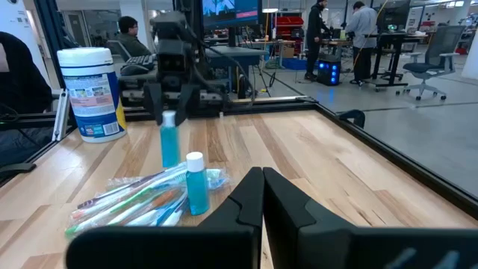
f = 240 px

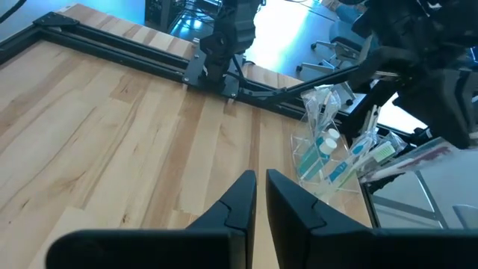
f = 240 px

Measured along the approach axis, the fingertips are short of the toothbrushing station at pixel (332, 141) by 30 cm.
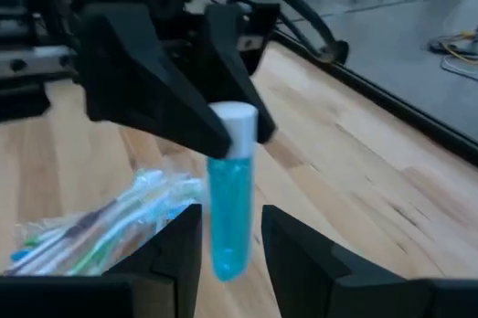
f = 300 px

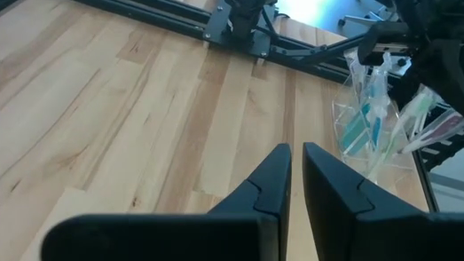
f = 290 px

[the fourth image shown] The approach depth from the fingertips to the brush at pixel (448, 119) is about 19 cm.
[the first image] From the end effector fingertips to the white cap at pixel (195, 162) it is 23 cm.
